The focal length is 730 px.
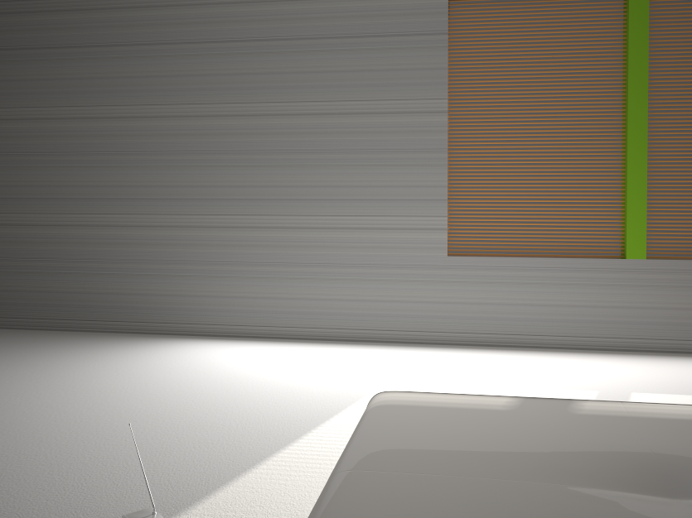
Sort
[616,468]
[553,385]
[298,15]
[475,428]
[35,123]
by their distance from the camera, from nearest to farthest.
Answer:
[616,468] < [475,428] < [553,385] < [298,15] < [35,123]

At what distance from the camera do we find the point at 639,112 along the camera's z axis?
5086 mm

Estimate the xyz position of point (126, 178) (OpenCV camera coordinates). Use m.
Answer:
(-1.75, -0.65, 5.86)

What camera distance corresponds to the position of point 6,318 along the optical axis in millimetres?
6172

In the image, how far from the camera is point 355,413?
389 cm

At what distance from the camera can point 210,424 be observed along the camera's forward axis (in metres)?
3.73

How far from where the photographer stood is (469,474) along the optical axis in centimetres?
173

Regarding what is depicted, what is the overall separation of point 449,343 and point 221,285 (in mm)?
1822

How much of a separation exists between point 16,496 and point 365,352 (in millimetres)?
2758

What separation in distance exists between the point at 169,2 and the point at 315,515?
500cm

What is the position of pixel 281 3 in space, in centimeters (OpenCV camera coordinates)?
(-49, -195, 548)

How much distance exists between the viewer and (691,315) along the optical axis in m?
5.16

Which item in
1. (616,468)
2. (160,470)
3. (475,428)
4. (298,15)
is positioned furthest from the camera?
(298,15)

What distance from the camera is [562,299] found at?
5.32 meters

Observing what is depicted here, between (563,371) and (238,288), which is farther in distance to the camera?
(238,288)

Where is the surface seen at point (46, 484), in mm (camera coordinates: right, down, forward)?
(-1190, 895, 3009)

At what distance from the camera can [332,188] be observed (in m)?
5.55

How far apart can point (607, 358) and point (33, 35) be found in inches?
200

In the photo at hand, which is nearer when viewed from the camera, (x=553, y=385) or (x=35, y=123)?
(x=553, y=385)

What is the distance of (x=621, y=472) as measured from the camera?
68.9 inches

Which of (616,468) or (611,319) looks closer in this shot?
(616,468)

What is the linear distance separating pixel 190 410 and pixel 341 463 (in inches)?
90.5

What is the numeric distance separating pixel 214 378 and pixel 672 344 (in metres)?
3.19
